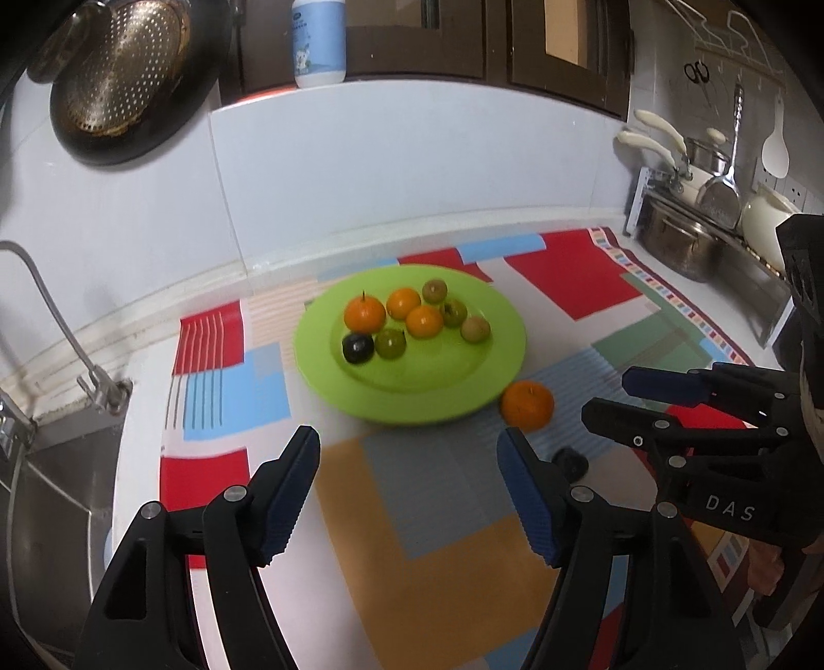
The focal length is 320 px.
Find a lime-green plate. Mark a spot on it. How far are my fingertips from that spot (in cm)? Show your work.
Where the fingertips would meet: pixel (407, 432), depth ~ 13.1 cm
Lime-green plate: pixel (444, 378), depth ~ 26.7 cm
Forward = object depth - fingertip depth = 26.7 - 13.1 = 13.6 cm
Right of the fingertips ~ 3.1 cm
Down from the fingertips ~ -1.1 cm
Straight-line distance = sqrt(forward**2 + right**2 + down**2) = sqrt(13.6**2 + 3.1**2 + (-1.1)**2) = 14.0 cm
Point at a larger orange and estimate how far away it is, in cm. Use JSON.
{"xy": [528, 403], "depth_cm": 21.4}
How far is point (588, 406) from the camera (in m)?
0.137
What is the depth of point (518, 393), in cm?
22.1
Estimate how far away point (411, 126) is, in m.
0.300
